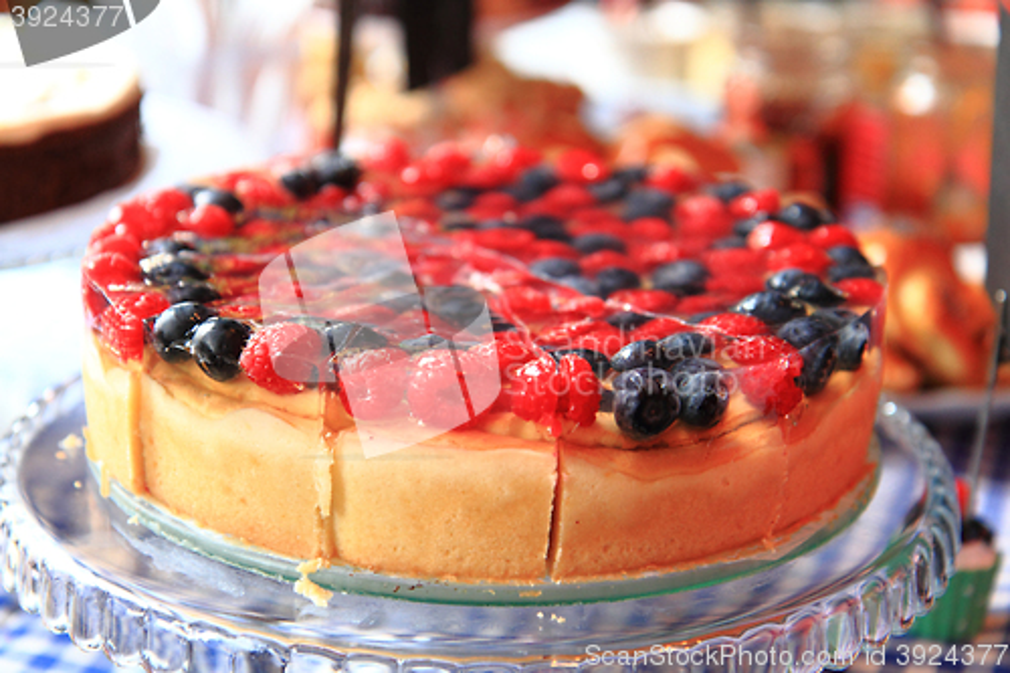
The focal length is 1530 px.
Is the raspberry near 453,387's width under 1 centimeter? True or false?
false

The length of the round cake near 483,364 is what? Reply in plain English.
In the real world, the longest dimension of the round cake near 483,364 is about 22.7 centimeters.

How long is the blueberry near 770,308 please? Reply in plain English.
The real-world length of the blueberry near 770,308 comes to approximately 2.1 centimeters.

